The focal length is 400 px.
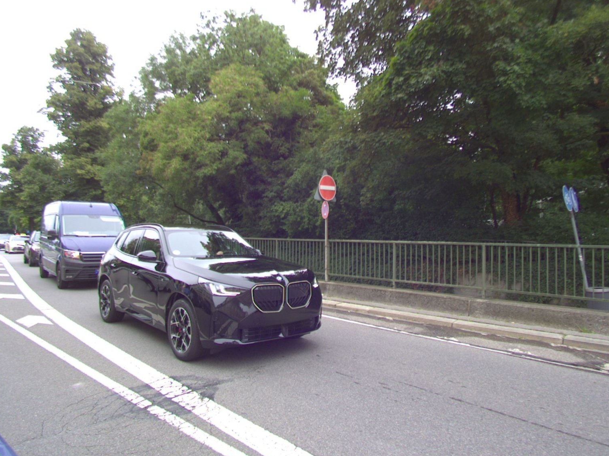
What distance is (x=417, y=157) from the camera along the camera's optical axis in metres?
13.9

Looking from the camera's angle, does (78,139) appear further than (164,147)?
Yes

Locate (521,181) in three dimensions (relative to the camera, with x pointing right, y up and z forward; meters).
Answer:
(6.65, 1.39, 12.37)

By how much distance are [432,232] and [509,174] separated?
13.3 ft

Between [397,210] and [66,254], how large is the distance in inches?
438

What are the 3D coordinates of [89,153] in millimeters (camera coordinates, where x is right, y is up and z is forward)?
(-21403, 7199, 39545)

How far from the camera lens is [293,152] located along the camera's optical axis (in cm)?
2101

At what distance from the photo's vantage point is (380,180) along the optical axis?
13.7 metres

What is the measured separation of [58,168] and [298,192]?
112ft

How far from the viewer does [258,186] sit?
1948 centimetres

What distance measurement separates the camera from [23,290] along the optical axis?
1089 centimetres

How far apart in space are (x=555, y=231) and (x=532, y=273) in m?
1.39

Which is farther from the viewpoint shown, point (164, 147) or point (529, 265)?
point (164, 147)

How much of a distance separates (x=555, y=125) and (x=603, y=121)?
204cm

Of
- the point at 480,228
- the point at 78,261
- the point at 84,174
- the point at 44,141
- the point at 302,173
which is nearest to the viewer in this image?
the point at 78,261

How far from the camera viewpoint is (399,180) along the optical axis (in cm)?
1541

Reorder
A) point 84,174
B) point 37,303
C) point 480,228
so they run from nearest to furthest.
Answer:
point 37,303 < point 480,228 < point 84,174

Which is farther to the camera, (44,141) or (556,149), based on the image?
(44,141)

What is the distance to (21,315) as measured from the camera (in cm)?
731

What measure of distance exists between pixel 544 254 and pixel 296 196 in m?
10.0

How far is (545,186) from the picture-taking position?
12180 millimetres

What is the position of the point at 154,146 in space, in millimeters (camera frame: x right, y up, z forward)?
(-8241, 4342, 21923)

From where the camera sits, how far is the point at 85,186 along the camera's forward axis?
1529 inches
